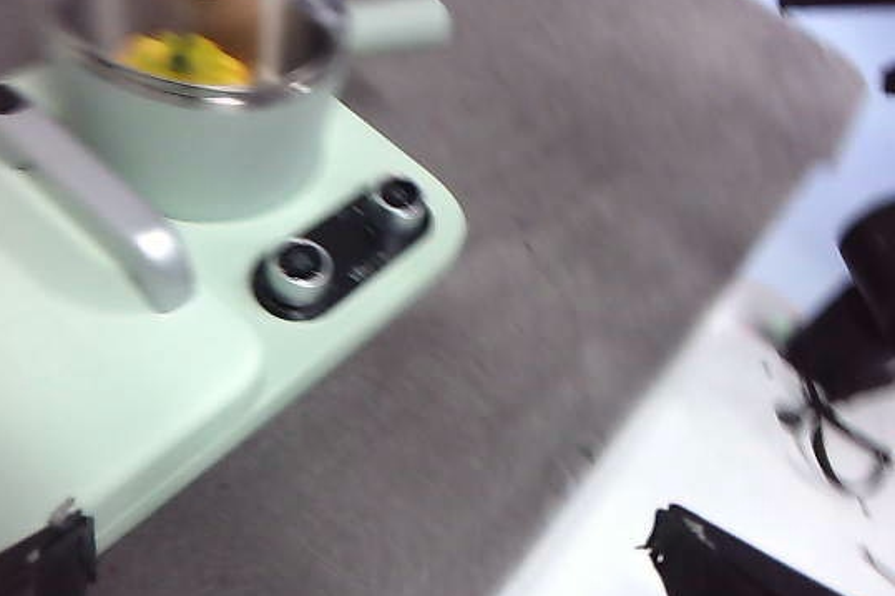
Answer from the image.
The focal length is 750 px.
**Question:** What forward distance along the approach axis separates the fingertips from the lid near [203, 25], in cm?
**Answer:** 32.1

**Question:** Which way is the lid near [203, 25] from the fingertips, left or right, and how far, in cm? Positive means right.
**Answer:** -9.0

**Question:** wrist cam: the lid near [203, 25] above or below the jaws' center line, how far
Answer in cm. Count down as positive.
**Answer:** -9.2

